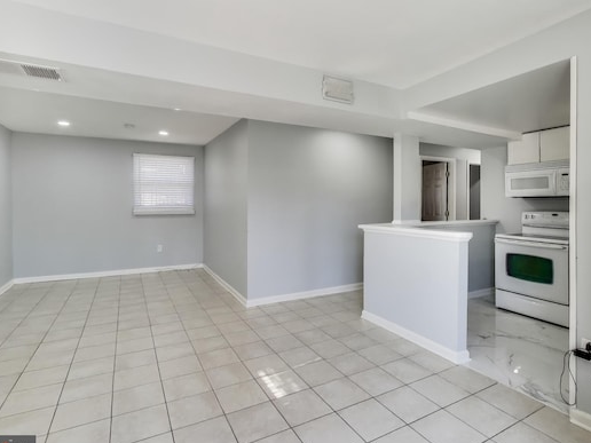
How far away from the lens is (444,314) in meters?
2.86

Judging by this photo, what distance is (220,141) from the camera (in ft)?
18.5

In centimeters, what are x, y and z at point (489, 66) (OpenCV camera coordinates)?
(158, -125, 256)

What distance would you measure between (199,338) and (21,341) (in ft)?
5.53

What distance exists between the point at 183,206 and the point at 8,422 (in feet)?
16.1

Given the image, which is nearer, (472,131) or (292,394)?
(292,394)

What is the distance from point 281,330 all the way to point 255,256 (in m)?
1.14

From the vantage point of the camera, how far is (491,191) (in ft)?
15.6

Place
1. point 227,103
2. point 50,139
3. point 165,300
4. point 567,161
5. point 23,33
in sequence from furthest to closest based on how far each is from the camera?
1. point 50,139
2. point 165,300
3. point 567,161
4. point 227,103
5. point 23,33

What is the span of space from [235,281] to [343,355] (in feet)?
7.79

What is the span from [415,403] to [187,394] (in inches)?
62.4

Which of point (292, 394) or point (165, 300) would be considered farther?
point (165, 300)

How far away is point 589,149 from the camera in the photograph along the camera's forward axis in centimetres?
188

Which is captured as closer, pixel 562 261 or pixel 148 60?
pixel 148 60

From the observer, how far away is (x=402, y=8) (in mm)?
2045

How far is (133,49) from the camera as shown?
7.87 ft

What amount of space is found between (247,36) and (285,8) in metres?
0.45

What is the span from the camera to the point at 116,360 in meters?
3.03

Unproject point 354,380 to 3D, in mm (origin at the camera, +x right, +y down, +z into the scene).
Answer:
(456, 1209, 2519)

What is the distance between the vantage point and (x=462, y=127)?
12.2 feet

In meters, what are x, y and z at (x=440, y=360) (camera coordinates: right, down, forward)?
(1.26, 1.20, 2.80)

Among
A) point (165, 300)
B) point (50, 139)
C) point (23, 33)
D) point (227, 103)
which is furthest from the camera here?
point (50, 139)

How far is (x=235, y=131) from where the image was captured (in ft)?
16.0
